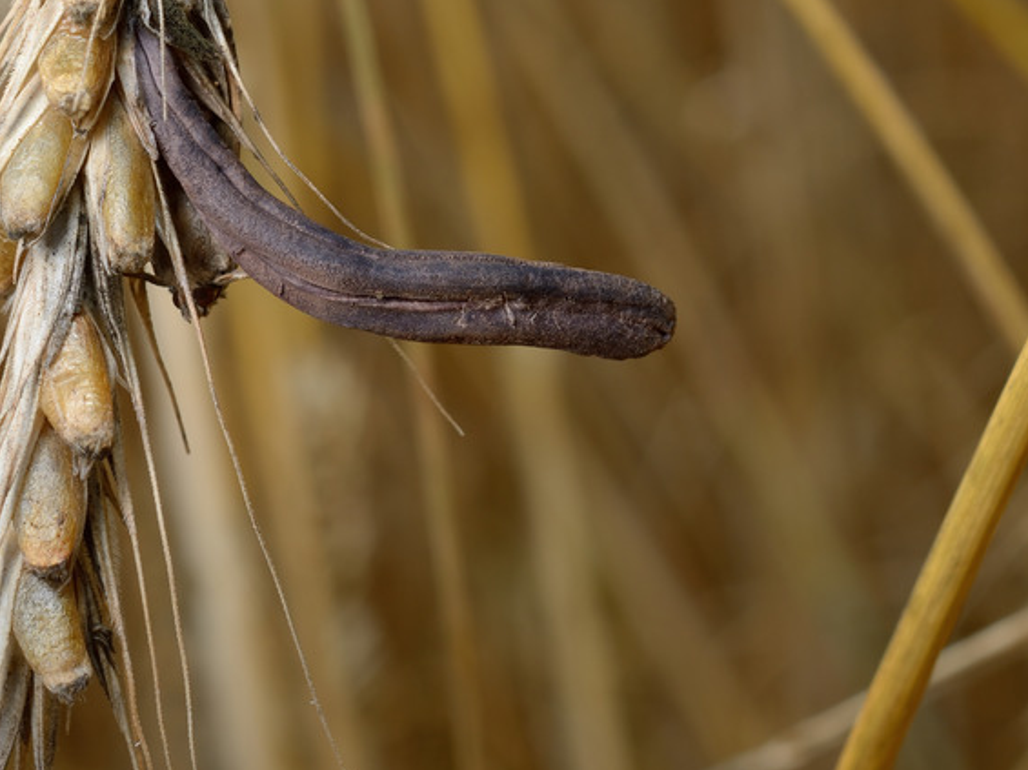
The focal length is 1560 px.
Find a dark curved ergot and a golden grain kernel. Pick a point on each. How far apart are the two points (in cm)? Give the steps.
Dark curved ergot: pixel (386, 273), depth ≈ 6.5 cm
Golden grain kernel: pixel (122, 192), depth ≈ 7.0 cm
Gap across the image ≈ 1.2 cm
Depth gap = 7.0 − 6.5 = 0.5 cm
Total distance = √(gap across the image² + depth gap²) = √(1.2² + 0.5²) = 1.3 cm
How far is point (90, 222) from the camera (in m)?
0.072
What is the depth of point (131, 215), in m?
0.070
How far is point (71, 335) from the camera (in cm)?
7.2
